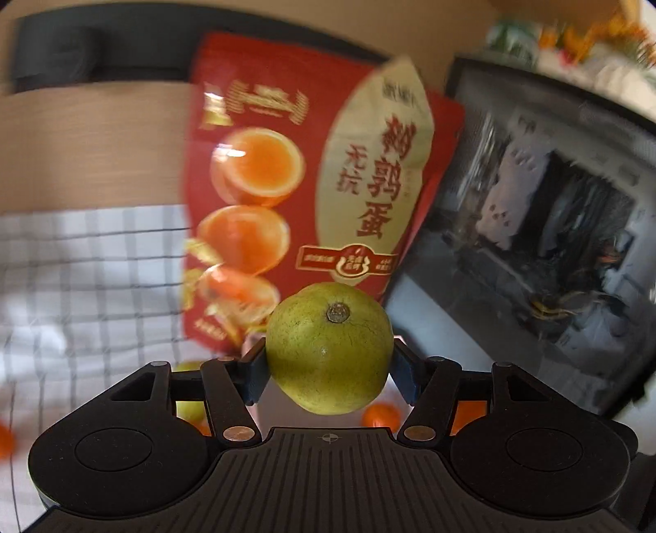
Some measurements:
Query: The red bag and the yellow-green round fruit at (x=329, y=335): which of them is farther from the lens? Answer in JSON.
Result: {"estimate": "red bag"}
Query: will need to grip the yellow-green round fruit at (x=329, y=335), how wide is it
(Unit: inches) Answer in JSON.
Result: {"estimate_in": 2}
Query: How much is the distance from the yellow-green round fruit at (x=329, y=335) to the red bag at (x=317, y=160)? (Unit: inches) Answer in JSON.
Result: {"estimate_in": 7}
